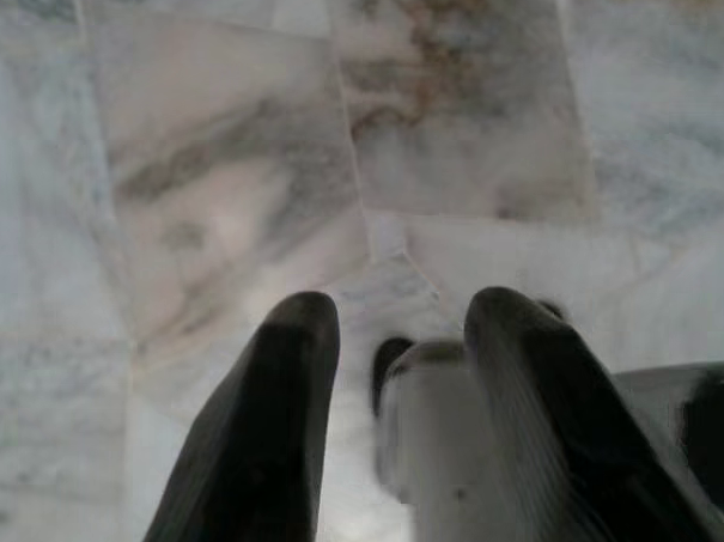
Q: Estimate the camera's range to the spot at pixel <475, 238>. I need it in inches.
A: Roughly 25.8 inches.
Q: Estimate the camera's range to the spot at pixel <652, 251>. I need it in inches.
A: Roughly 26.3 inches.
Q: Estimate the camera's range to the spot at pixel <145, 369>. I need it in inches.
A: Roughly 24.7 inches.
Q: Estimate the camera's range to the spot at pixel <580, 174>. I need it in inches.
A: Roughly 26.3 inches.
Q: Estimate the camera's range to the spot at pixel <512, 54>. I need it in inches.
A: Roughly 26.5 inches.
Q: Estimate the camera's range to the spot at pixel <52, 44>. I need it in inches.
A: Roughly 25.2 inches.
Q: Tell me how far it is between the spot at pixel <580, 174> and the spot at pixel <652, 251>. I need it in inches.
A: Somewhere around 5.8 inches.
